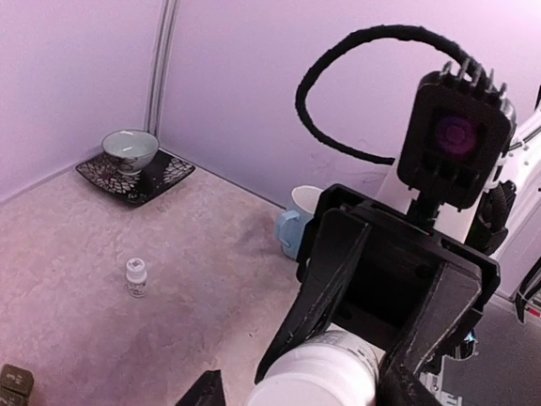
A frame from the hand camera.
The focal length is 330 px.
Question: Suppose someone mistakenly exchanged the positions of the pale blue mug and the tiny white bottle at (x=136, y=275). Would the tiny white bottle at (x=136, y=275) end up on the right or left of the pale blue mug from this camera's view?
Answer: Right

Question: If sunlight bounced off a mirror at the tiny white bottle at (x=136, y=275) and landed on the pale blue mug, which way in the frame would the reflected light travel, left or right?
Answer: Right

